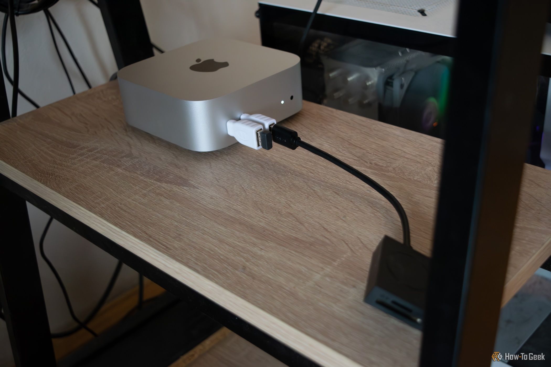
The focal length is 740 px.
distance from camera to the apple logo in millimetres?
667

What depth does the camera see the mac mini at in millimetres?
606

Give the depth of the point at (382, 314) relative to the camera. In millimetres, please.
457

